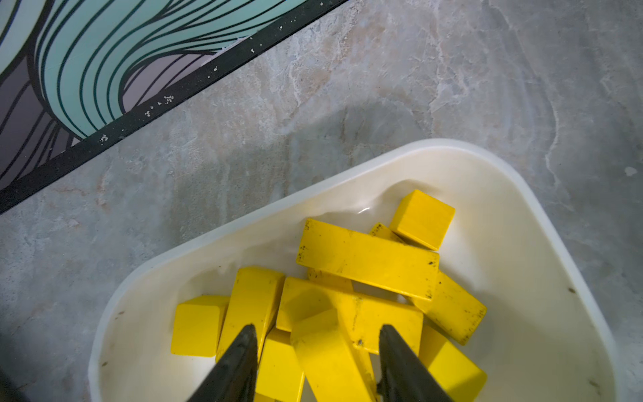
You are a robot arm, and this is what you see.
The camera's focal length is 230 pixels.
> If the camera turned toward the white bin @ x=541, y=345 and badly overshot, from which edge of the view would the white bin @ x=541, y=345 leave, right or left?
left
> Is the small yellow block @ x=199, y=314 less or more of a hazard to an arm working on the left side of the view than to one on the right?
more
